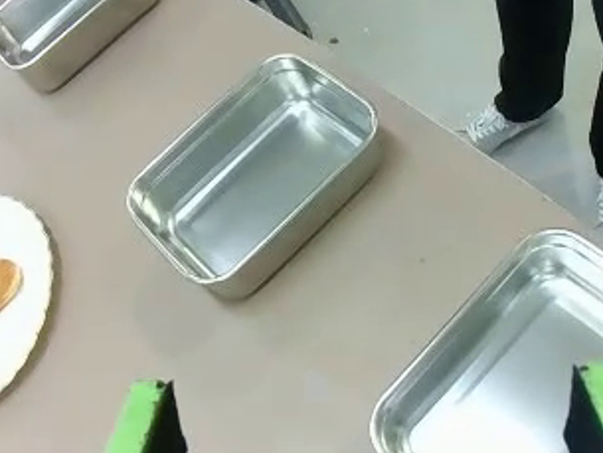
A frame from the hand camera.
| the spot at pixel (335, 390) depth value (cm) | 48.3 |
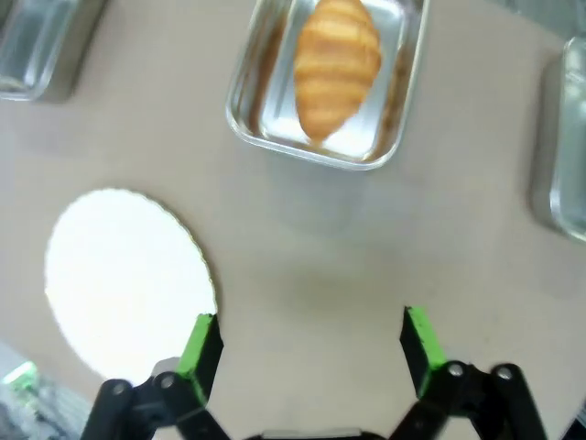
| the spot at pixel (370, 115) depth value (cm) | 26.4 |
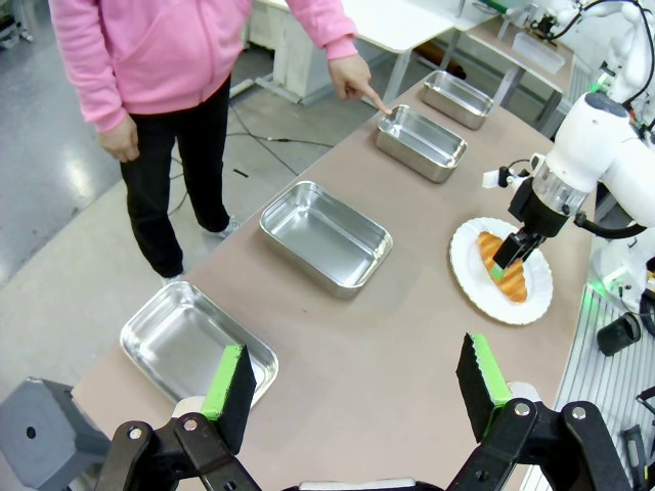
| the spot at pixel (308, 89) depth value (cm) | 212.8 |
